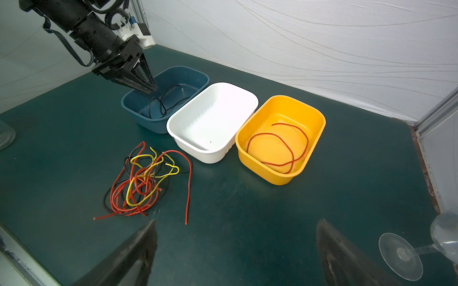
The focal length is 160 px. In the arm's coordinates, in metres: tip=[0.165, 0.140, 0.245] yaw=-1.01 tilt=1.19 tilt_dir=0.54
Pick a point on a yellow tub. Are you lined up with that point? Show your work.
Yellow tub: at (260, 171)
Where the gripper would land if lowered straight down: (229, 268)
Error right in the picture: about 0.065 m
Error up in the picture: about 0.156 m
Picture right, in the arm's axes = (cos(yaw), sin(yaw)) = (cos(-1.01), sin(-1.01)) = (0.532, -0.847)
Picture up, in the arm's axes = (-sin(yaw), cos(yaw)) = (0.847, 0.532)
Move = error right * picture right + error up * picture up = 0.065 * (0.532, -0.847) + 0.156 * (0.847, 0.532) = (0.167, 0.028) m
New position = tip + move = (0.165, 0.140) + (0.167, 0.028) = (0.332, 0.168) m
Distance to move = sqrt(0.167^2 + 0.028^2) = 0.169 m
Lined up (within 0.02 m)? 0.169 >= 0.02, so no
